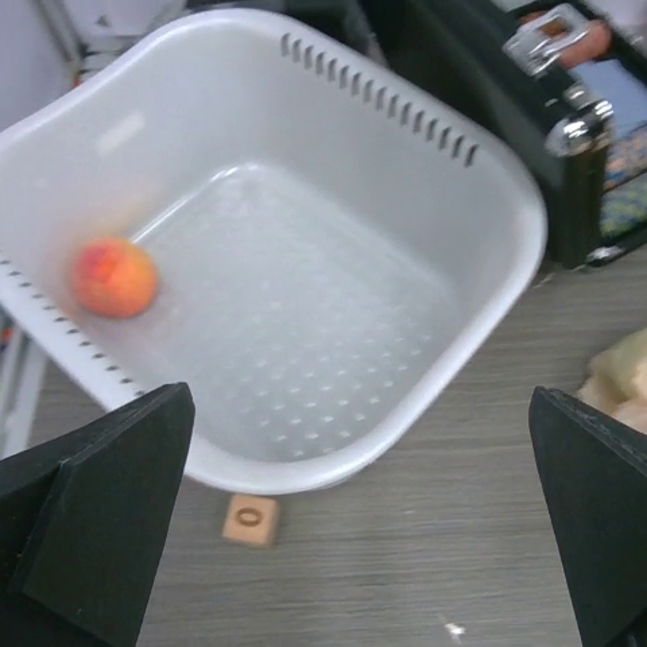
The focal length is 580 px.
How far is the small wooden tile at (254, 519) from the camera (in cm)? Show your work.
Actual size ≈ 3.5 cm
Endpoints: (227, 513), (277, 525)
Apparent size = √((277 - 227)² + (525 - 513)²) = 51 px
Depth = focal length × actual size / apparent size = 580 × 3.5 / 51 = 39.8 cm
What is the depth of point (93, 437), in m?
0.10
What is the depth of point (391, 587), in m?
0.40
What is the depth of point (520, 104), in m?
0.32
